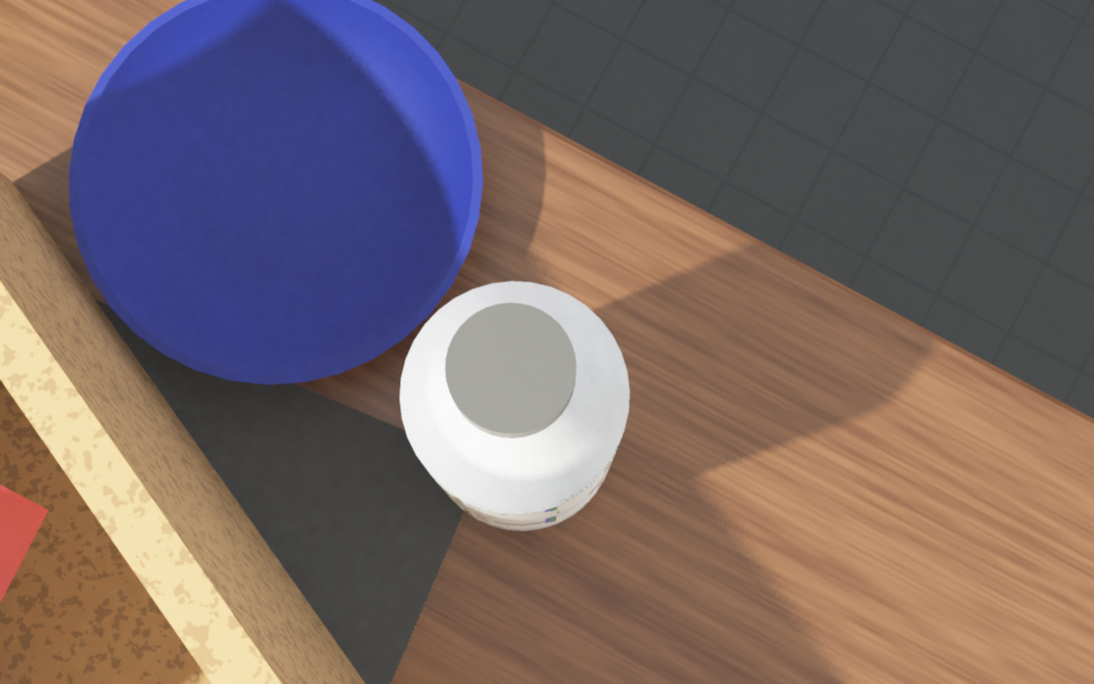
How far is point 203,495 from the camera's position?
570mm

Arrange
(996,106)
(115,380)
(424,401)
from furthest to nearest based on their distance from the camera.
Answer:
(996,106) > (115,380) > (424,401)

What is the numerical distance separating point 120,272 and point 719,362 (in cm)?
19.1

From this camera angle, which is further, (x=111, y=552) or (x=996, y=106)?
(x=996, y=106)

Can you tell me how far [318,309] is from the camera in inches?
25.34

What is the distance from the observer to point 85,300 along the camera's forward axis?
624 mm

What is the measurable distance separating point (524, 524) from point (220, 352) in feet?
0.37

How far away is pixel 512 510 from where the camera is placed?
0.52m

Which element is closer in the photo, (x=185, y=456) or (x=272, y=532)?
(x=185, y=456)

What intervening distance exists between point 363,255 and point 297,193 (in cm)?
3.0

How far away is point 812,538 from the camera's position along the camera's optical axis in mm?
641

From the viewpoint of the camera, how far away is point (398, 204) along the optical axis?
25.56 inches

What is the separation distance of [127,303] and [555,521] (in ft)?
0.49

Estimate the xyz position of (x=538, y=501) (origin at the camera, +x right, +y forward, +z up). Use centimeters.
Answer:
(-0.2, 50.9, -4.0)

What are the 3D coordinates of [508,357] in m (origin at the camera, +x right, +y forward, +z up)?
(-0.009, 0.459, -0.004)

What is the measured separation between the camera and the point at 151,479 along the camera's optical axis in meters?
0.49

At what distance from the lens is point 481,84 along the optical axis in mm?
1408
